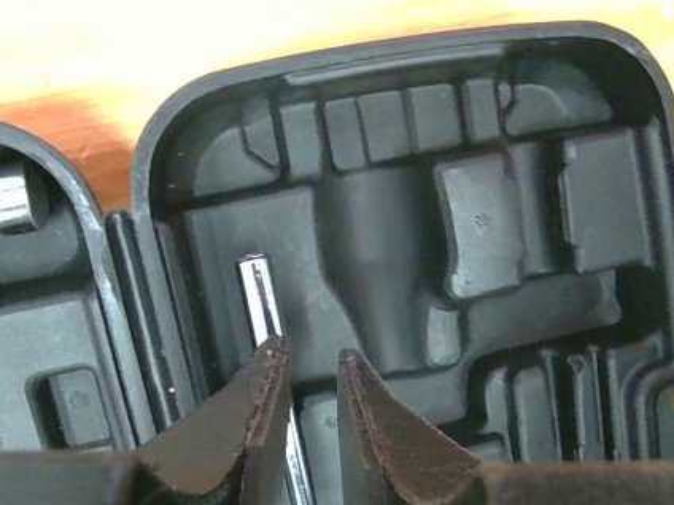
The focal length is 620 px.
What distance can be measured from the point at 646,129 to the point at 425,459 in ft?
0.43

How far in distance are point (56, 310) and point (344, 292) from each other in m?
0.07

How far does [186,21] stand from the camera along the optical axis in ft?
0.57

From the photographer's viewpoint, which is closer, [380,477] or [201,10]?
[380,477]

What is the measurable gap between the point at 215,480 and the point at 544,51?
0.480 ft

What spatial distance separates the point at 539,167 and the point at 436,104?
0.03m

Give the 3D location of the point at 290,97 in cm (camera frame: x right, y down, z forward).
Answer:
(-1.3, -4.1, 16.6)

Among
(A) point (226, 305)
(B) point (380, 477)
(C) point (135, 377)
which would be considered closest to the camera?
(B) point (380, 477)

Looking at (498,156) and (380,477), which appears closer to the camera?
(380,477)

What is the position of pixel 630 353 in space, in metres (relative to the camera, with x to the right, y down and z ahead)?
(0.086, 0.030, 0.183)

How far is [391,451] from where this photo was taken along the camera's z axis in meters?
0.08

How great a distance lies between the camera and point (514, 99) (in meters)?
0.19

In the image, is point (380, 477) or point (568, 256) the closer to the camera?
point (380, 477)

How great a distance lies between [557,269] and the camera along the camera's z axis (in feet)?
0.60

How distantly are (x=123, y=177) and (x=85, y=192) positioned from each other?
0.107 ft

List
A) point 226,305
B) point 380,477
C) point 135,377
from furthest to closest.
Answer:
point 226,305, point 135,377, point 380,477

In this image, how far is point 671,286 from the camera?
17.7 cm

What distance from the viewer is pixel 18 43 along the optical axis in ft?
0.54

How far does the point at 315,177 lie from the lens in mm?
173

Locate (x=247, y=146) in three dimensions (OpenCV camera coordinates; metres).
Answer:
(-0.025, -0.029, 0.174)

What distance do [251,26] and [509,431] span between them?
13.9cm

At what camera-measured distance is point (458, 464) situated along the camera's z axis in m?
0.08

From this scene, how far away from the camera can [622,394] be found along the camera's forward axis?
0.605ft
